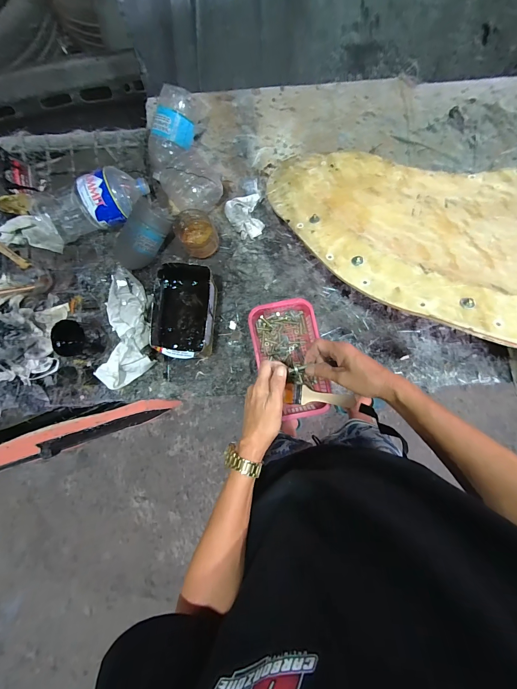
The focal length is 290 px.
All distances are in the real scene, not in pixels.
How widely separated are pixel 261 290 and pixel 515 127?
2.114 feet

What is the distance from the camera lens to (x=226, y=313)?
643 mm

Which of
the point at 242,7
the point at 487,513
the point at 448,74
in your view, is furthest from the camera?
the point at 448,74

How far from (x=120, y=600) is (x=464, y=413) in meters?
1.866

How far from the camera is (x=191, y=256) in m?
0.654

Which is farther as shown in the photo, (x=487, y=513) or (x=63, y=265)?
(x=63, y=265)

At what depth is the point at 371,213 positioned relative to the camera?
19.96 inches

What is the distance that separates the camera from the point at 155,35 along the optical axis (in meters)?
0.889

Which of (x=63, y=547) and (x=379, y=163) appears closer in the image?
(x=379, y=163)

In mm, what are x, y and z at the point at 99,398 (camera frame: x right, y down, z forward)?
(-358, 122, 650)

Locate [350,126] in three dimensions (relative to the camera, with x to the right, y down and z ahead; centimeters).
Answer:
(20.3, -48.3, 64.1)

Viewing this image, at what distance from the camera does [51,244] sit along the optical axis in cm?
66.8

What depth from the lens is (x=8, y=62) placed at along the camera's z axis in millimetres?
1511

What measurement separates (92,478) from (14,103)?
1756 millimetres

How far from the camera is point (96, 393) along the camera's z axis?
0.651 metres

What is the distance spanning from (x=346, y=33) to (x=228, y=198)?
916 mm

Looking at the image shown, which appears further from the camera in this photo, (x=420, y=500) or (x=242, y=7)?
(x=242, y=7)

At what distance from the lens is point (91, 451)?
1.437 metres

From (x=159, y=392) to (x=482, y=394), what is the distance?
1.449 m

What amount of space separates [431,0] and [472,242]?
1171mm

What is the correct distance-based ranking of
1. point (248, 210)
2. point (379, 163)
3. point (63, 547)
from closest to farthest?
point (379, 163) → point (248, 210) → point (63, 547)

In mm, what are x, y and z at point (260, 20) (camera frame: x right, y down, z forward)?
(7, -1052, 940)

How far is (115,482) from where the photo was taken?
1.425 meters
